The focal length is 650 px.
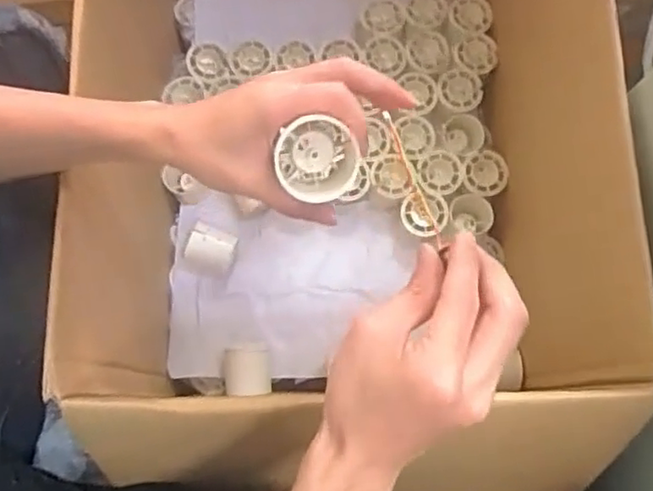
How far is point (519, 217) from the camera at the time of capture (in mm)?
859

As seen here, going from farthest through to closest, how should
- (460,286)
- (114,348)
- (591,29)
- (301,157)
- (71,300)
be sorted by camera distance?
(591,29), (114,348), (71,300), (301,157), (460,286)

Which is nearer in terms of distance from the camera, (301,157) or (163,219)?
(301,157)

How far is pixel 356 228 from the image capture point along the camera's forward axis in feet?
2.651

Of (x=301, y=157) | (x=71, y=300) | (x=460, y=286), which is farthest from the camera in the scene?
(x=71, y=300)

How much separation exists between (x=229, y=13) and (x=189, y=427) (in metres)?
0.621

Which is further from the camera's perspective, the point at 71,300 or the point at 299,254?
the point at 299,254

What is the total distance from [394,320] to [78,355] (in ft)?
0.886

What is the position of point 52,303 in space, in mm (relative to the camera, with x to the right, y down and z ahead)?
(-191, 41, 453)

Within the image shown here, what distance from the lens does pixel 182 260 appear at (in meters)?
0.794

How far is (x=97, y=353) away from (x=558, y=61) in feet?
2.069

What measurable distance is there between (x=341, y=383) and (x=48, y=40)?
35.1 centimetres

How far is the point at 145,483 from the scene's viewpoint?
52.5 cm

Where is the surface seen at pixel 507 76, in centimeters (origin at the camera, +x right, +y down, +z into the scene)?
(23.3, -21.7, 83.4)

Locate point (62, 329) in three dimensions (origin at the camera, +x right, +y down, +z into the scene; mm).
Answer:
(-188, 60, 460)

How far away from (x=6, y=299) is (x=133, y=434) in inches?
8.55

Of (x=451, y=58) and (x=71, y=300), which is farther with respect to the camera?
(x=451, y=58)

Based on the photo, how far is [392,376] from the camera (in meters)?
0.298

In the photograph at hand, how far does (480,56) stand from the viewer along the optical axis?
817 mm

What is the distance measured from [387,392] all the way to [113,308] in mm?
364

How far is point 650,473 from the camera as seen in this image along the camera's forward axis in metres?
0.638

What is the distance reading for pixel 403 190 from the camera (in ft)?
2.544

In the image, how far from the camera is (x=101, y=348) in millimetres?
532
